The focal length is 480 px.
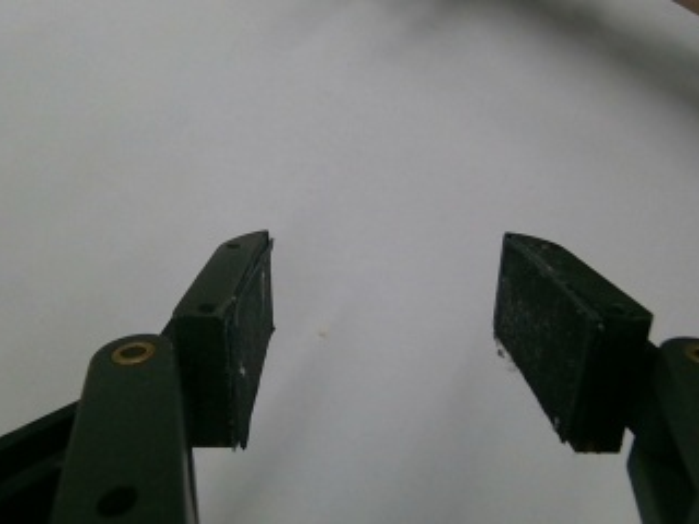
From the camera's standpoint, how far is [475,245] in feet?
0.71

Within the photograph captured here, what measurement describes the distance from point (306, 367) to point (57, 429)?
0.11 m

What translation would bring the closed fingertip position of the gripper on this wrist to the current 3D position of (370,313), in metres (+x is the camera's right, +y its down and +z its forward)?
(0.001, 0.018, 0.074)

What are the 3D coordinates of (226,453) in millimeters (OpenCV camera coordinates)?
(-39, 61, 149)

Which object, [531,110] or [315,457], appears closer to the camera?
[315,457]

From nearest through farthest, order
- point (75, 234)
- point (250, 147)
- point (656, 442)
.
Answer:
point (656, 442)
point (75, 234)
point (250, 147)

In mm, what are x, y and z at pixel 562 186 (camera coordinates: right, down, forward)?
(111, -39, 250)

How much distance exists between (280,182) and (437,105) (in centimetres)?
10.4

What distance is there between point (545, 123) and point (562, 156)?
23 millimetres

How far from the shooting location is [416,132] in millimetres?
240

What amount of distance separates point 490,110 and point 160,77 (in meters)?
0.17

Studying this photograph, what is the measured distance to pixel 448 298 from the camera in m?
0.20

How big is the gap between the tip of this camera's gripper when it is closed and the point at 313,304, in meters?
0.07

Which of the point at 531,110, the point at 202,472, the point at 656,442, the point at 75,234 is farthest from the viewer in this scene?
the point at 531,110

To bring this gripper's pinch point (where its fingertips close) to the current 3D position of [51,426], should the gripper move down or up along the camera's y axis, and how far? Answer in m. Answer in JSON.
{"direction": "down", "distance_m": 0.021}

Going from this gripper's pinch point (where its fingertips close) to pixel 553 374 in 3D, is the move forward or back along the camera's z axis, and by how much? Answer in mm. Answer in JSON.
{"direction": "back", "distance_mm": 30}

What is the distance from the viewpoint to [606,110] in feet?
0.95

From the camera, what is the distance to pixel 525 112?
0.886 feet

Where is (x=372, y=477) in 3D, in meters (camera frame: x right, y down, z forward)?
(0.008, 0.072, 0.158)

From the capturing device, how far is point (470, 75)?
0.27 metres

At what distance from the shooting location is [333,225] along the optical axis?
0.658 ft

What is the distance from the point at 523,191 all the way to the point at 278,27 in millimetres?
154

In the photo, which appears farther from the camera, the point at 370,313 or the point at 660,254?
the point at 660,254

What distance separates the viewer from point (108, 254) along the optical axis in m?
0.17

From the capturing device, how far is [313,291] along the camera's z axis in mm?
184

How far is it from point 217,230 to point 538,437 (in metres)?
0.15

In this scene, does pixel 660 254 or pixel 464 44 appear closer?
pixel 660 254
